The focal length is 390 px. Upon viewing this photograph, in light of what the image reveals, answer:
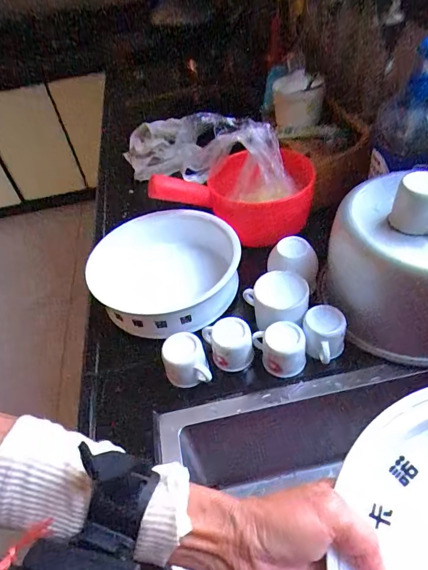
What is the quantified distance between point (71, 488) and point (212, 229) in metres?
0.454

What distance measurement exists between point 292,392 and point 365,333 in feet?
0.378

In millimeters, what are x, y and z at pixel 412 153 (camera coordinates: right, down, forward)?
(288, -191, 564)

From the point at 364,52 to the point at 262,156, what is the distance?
265mm

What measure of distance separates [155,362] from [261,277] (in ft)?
0.625

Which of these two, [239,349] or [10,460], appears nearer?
[10,460]

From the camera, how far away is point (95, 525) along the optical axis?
248 millimetres

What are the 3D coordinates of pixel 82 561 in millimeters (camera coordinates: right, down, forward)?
(-78, 165, 232)

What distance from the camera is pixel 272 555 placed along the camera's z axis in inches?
9.22

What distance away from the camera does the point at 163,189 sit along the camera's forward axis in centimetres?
63.3

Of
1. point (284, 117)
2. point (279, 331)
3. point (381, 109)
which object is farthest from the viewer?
point (284, 117)

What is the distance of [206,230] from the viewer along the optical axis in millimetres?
643

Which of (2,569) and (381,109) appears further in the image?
(381,109)

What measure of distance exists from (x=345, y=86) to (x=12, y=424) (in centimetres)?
73.3

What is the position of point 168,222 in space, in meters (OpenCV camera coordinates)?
(-0.076, -0.104, 0.648)

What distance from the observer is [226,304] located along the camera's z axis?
1.850 feet

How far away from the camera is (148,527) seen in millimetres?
246

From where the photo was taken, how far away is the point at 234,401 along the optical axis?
1.567 feet

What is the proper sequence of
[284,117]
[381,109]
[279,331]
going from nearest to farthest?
[279,331] → [381,109] → [284,117]

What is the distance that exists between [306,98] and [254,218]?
0.944 feet

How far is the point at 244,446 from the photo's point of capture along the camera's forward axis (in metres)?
0.483

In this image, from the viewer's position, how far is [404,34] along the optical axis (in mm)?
567

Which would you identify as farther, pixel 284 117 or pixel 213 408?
pixel 284 117
